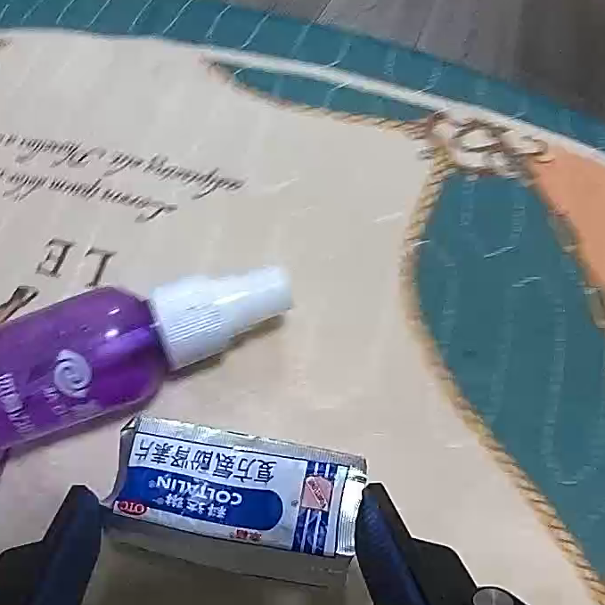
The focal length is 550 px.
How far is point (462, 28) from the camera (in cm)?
54.1
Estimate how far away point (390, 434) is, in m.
0.144
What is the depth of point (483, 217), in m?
0.165
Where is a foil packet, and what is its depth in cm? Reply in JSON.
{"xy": [226, 500], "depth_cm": 11.1}
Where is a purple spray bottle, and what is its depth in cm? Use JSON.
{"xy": [68, 363], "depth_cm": 12.9}
